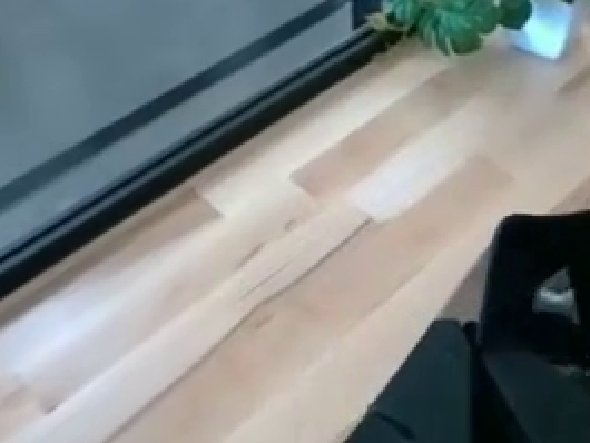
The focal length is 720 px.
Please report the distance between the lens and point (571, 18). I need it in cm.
I'd estimate 54.2 cm.
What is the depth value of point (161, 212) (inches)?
I'd estimate 21.0 in.
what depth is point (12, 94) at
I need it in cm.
About 216.9 cm.
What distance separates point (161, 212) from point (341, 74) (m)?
Straight line: 0.191 m.
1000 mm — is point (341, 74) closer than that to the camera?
yep
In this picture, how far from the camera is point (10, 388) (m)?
Depth: 0.454 m.
